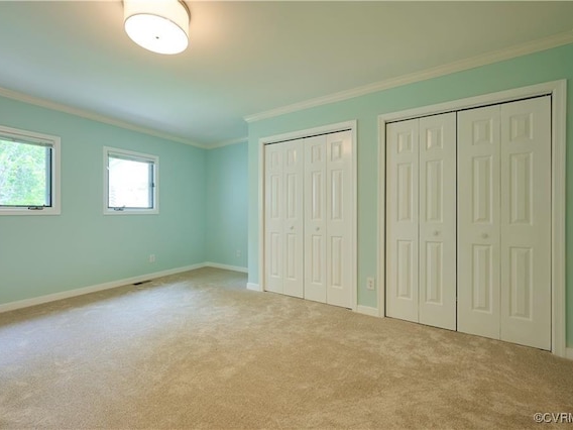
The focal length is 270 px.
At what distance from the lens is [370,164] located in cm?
313

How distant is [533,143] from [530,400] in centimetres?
195

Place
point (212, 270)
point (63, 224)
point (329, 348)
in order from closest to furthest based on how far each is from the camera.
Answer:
point (329, 348) → point (63, 224) → point (212, 270)

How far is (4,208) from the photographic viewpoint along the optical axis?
3.03 metres

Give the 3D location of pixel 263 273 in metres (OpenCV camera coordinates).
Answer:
(-0.34, 0.85, 3.99)

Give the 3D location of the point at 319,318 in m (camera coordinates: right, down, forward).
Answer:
(0.35, 1.12, 3.00)

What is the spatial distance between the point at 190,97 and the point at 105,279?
9.67 feet

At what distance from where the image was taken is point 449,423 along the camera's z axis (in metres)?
1.55

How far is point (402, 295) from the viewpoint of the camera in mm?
2999

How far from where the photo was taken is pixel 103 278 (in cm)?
398

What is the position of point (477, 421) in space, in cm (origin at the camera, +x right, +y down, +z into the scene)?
(105, 114, 158)

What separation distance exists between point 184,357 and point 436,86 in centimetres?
338

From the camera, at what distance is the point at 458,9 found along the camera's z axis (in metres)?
1.94

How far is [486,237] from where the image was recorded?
2.60 m

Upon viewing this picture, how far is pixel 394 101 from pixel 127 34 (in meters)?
2.57

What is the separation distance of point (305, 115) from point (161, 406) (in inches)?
130

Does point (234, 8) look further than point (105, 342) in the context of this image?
No

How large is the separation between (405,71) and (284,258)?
8.47 ft

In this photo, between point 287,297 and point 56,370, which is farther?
point 287,297

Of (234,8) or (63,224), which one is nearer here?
(234,8)

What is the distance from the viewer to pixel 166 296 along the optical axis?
3.67 meters

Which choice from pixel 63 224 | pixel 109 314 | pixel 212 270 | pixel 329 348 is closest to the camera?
pixel 329 348

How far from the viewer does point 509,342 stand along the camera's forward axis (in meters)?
2.50
